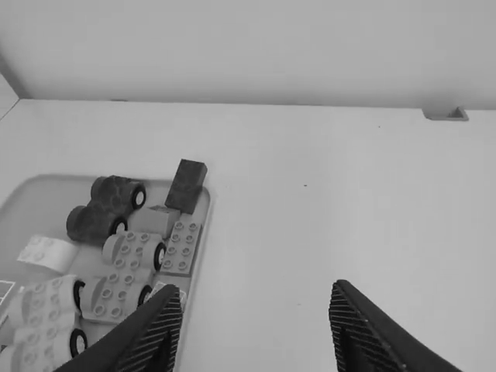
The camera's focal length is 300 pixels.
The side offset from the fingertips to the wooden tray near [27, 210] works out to 11.4 inches left.
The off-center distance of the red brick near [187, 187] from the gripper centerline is 3.2 inches left.
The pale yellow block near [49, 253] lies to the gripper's left.
